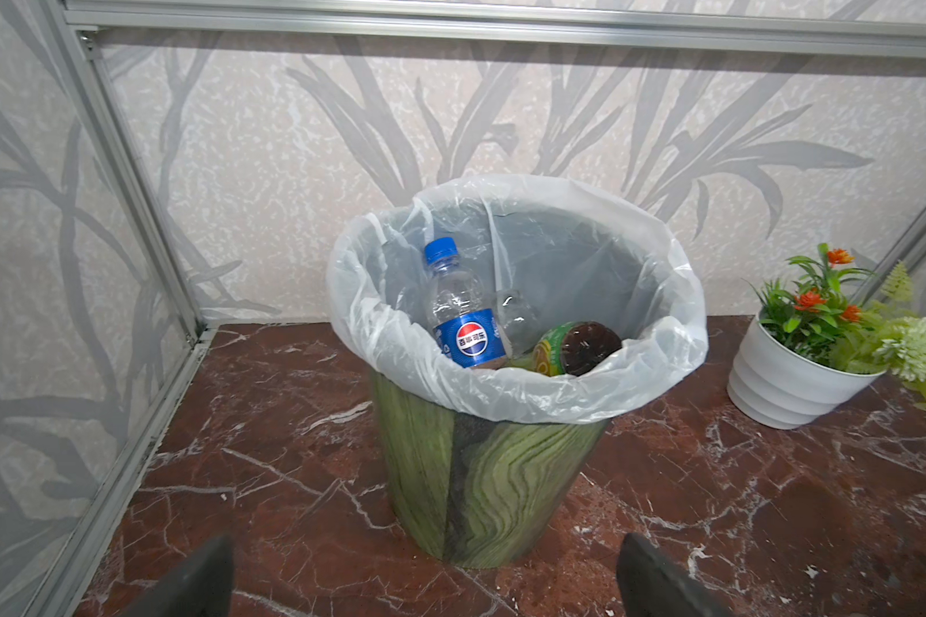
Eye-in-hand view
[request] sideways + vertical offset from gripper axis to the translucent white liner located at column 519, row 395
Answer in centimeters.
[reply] The in-plane displacement from the gripper axis to the translucent white liner located at column 519, row 395 amounts to 4.9 centimeters to the right and 2.1 centimeters down.
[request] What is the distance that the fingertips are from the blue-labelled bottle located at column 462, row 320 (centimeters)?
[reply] Around 25.4 centimeters to the blue-labelled bottle located at column 462, row 320.
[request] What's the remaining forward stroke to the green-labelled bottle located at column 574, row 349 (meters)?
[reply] Approx. 0.192 meters.
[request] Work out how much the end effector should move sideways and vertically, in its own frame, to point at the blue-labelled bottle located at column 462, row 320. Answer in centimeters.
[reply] The sideways and vertical offset from the gripper's axis to the blue-labelled bottle located at column 462, row 320 is 3.7 centimeters to the right and 5.1 centimeters down.
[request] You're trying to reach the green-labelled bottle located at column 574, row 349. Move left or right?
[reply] Hmm, right.
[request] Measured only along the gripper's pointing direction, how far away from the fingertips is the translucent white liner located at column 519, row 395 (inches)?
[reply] 3.8 inches or so.
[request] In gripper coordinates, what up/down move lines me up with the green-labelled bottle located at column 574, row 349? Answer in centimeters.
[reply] For the arm to point straight at the green-labelled bottle located at column 574, row 349, its up/down shift in the gripper frame is 4.9 centimeters down.
